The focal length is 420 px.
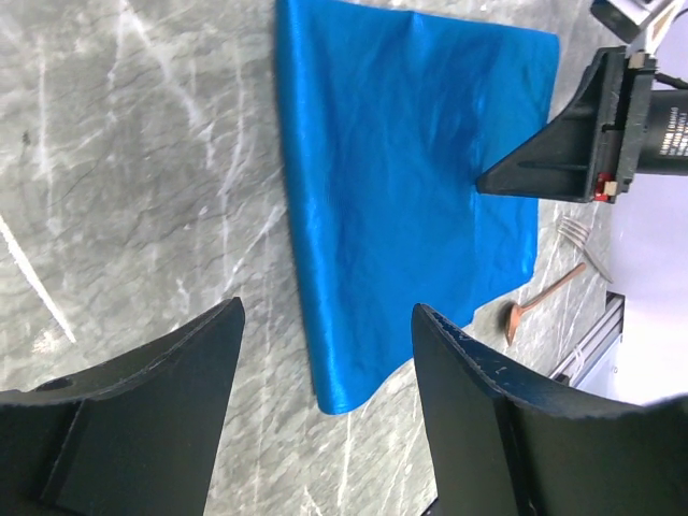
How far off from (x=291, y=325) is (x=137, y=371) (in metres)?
0.186

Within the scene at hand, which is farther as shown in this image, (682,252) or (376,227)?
(682,252)

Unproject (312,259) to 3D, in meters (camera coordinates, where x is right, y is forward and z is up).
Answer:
(-0.018, 0.252, 0.001)

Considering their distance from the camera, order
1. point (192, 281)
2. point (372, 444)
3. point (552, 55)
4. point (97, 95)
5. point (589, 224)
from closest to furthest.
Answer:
point (97, 95), point (192, 281), point (372, 444), point (552, 55), point (589, 224)

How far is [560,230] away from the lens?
0.474 meters

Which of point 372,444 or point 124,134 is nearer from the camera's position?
point 124,134

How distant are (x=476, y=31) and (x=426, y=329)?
272mm

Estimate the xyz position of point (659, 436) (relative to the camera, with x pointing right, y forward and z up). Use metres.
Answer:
(0.029, 0.037, -0.016)

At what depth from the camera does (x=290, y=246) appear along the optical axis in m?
0.254

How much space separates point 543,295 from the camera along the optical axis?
479mm

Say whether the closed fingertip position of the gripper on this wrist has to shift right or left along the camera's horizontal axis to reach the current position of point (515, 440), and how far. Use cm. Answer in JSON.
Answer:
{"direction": "right", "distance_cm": 3.1}

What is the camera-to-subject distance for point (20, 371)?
181 mm

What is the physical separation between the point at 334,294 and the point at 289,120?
10.6 cm

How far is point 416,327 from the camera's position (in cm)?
14.0

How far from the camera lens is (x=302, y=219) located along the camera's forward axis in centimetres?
24.4

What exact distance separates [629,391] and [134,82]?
854mm

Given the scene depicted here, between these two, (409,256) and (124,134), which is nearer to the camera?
(124,134)

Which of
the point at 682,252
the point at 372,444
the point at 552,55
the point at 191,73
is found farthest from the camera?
the point at 682,252

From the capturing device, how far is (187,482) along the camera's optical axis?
0.325ft

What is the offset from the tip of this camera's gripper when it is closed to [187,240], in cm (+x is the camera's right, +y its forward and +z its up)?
(-7.3, 6.5, 2.8)

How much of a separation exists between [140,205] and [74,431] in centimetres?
15.9

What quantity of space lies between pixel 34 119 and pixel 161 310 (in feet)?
0.326

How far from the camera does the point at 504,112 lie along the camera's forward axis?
1.165ft

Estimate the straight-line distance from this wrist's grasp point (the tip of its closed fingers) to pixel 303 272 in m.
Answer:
0.108

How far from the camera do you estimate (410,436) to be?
0.377m

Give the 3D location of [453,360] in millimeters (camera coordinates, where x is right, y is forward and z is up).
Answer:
(25, 94, -22)

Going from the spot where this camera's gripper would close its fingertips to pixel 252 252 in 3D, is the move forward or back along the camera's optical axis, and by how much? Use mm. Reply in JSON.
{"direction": "forward", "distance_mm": 90}
